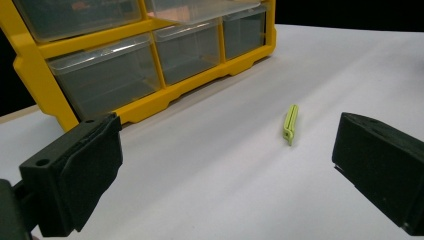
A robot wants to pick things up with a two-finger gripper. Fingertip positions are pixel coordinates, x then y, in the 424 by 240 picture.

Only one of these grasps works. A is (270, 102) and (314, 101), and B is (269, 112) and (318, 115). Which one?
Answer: B

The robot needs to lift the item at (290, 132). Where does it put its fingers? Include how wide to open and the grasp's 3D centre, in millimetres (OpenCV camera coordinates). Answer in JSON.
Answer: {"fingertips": [[275, 122], [305, 126]], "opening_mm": 33, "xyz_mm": [92, 5, 256]}

